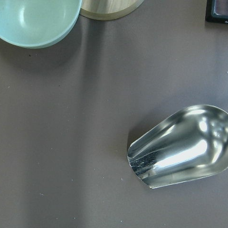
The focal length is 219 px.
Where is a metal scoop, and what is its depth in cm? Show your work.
Pixel: (185, 147)
Endpoints: (180, 110), (197, 179)
Span in the image = √((197 − 180)² + (179 − 110)²) = 71 px
Physical span ≈ 10.4 cm
Distance = focal length × physical span / span in the image = 219 × 10.4 / 71 = 32.1 cm
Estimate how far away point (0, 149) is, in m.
0.37
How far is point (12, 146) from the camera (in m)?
0.37
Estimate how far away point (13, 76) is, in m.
0.37
